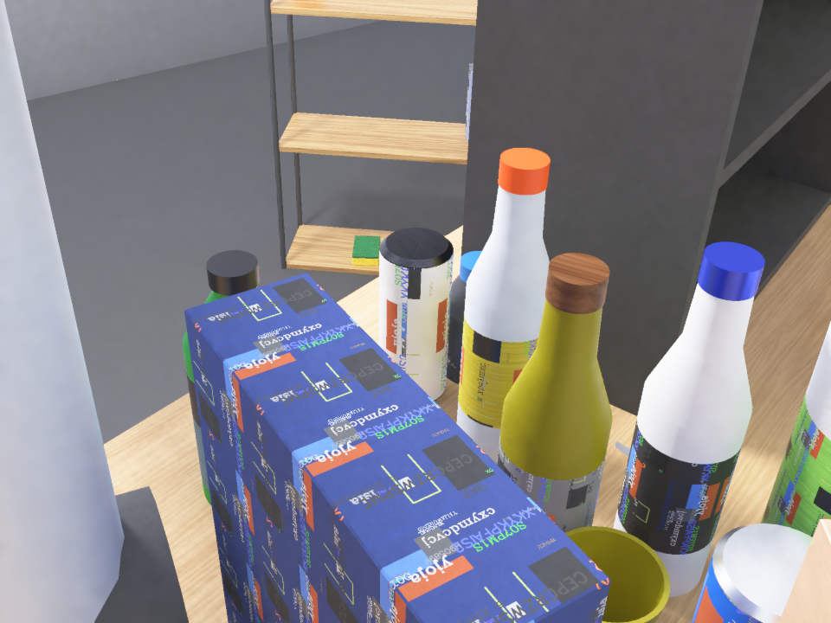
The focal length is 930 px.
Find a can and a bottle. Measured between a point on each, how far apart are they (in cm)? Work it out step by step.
Can: pixel (416, 304), depth ~ 66.3 cm
Bottle: pixel (505, 298), depth ~ 58.8 cm
Gap in the image plane ~ 5.6 cm
Depth gap = 66.3 - 58.8 = 7.5 cm
Straight-line distance = sqrt(gap in the image plane**2 + depth gap**2) = sqrt(5.6**2 + 7.5**2) = 9.4 cm
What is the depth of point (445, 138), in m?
1.933
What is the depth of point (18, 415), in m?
0.308
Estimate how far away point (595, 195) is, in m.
0.652
